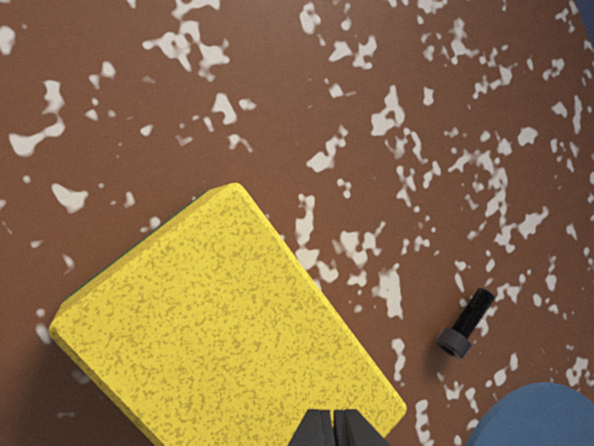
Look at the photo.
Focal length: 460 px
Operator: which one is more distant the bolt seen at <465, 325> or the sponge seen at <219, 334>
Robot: bolt
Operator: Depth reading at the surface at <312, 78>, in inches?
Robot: 6.6
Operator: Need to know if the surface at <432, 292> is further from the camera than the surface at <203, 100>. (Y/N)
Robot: Y
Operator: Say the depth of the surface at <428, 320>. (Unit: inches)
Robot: 7.4
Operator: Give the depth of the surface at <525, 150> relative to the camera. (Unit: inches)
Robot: 8.2
